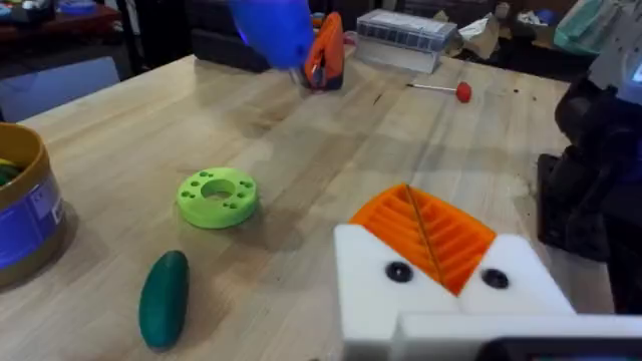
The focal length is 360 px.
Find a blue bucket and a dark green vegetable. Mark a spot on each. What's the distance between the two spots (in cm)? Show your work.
Blue bucket: pixel (24, 217), depth ≈ 29.5 cm
Dark green vegetable: pixel (164, 299), depth ≈ 28.6 cm
Difference in the image plane ≈ 13.3 cm
Depth difference = 29.5 - 28.6 = 0.9 cm
Distance = √(difference in the image plane² + depth difference²) = √(13.3² + 0.9²) = 13.3 cm
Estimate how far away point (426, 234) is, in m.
0.141
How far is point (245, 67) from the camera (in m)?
0.742
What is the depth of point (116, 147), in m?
0.497
